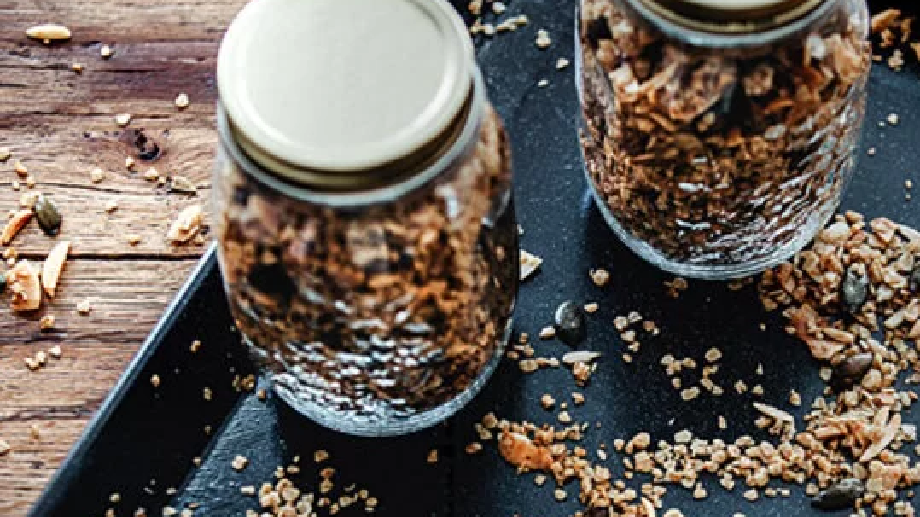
| the glass jar near [362, 202] z-depth | 677 mm |
| lens-to-gold metal lid near [345, 77] distance | 674 mm |
| camera-to-point [702, 101] distance | 718 mm |
| point [789, 87] distance from viewpoint | 720 mm |
| point [610, 458] camera depth | 776 mm |
| d(point [789, 87], point [702, 101]) | 25 mm |
| dist the gold metal lid near [345, 77] to the glass jar near [362, 202] | 33 mm |
| dist point [774, 350] to point [610, 458] | 64 mm |
